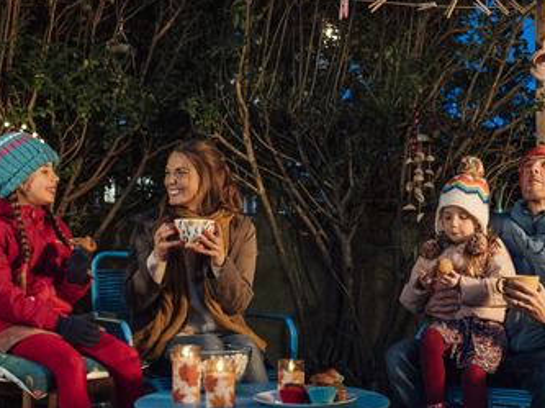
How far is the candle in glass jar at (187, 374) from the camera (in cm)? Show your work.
Edge pixels: (185, 344), (186, 404)
Physical span ≈ 20.0 cm
Span in the image = √((186 - 185)² + (404 - 344)²) = 60 px
Focal length ≈ 1020 px
Distance from the camera = focal length · physical span / span in the image = 1020 · 20.0 / 60 = 340.0 cm
